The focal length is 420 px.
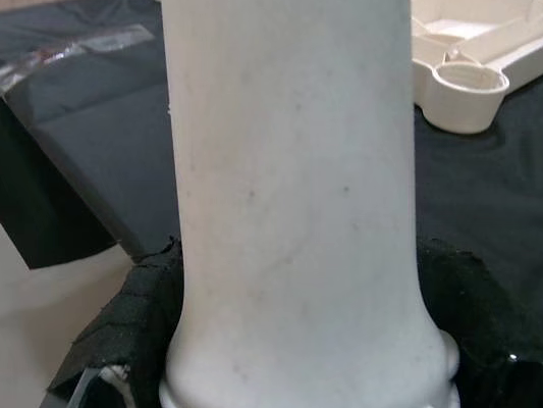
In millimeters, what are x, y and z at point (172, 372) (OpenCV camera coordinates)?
(-16, 27, 65)

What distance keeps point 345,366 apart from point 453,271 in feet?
0.096

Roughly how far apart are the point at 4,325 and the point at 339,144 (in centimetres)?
110.5

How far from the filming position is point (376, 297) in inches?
2.33

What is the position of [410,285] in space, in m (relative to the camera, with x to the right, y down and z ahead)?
(0.021, 0.012, 0.063)

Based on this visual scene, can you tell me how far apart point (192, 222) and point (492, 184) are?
0.264 metres

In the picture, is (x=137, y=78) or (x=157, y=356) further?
(x=137, y=78)

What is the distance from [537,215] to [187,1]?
0.259 m

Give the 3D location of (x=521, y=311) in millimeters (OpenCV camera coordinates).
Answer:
(39, 17, 64)

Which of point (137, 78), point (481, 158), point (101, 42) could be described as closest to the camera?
point (481, 158)

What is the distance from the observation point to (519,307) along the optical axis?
0.065 meters

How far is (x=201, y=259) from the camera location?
6.2cm

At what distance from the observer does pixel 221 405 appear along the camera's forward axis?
0.058 m

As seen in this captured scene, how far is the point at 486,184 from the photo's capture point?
0.274m

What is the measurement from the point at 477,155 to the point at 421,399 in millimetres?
279

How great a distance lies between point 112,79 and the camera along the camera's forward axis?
15.80 inches

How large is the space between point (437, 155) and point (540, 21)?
0.906 feet

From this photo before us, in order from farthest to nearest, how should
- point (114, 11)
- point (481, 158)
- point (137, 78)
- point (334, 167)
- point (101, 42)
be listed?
point (114, 11) > point (101, 42) > point (137, 78) > point (481, 158) > point (334, 167)

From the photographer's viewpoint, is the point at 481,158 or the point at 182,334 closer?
the point at 182,334

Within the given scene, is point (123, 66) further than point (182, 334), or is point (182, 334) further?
point (123, 66)

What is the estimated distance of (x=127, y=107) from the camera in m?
0.359

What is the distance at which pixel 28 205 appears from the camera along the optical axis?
0.780 meters

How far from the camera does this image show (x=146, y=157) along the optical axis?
0.992ft
